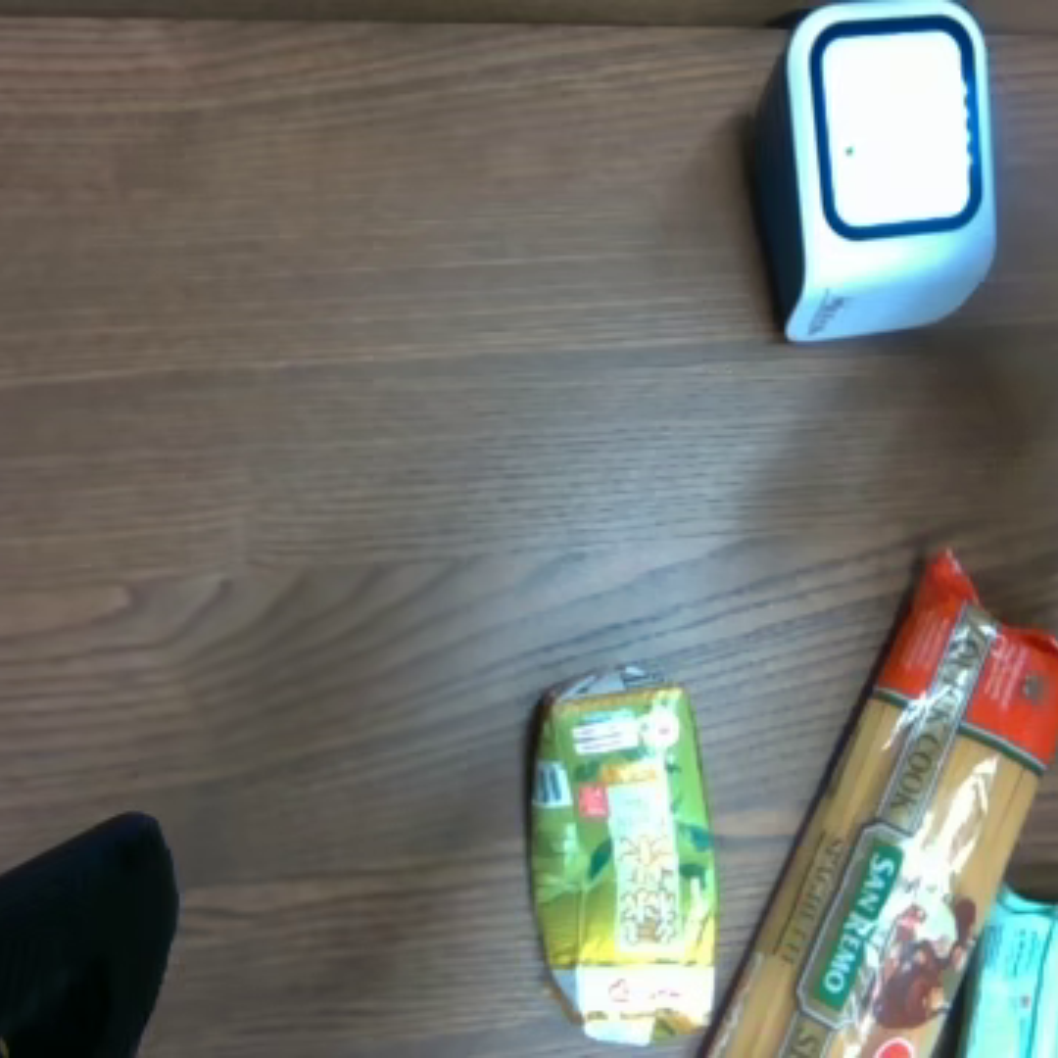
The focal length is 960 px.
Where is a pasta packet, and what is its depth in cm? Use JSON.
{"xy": [880, 906], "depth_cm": 38.0}
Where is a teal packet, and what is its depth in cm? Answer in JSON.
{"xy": [1056, 953], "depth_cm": 40.1}
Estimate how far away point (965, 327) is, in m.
0.47
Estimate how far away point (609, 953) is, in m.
0.36
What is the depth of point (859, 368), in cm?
45.6
